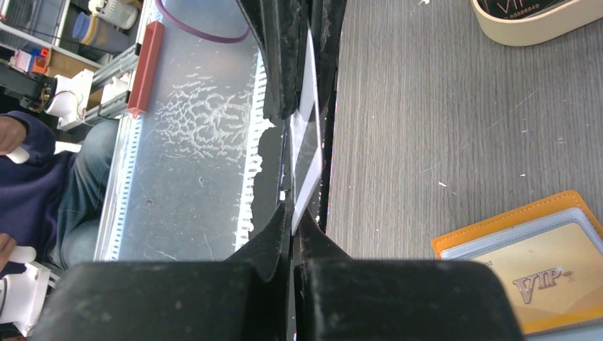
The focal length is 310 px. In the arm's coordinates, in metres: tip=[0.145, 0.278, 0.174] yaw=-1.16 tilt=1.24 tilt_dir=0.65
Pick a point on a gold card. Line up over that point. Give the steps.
Gold card: at (547, 268)
Spot straight below the gripper: (399, 235)
Offset right in the image ≈ 0.101 m
Offset up in the image ≈ -0.029 m
Image right, in the arm's axes = (cos(yaw), sin(yaw)) = (cos(-1.16), sin(-1.16)) = (0.399, -0.917)
Image up, in the arm's axes = (-sin(yaw), cos(yaw)) = (0.917, 0.399)
Move = offset right × image right + offset up × image up = 0.101 × (0.399, -0.917) + (-0.029) × (0.917, 0.399) = (0.014, -0.104) m
Target = tip + move = (0.145, 0.278) + (0.014, -0.104) = (0.159, 0.174) m
Distance to move = √(0.014² + (-0.104)²) = 0.105 m
Lined up before the move (within 0.02 m)? 0.105 ≥ 0.02, so no
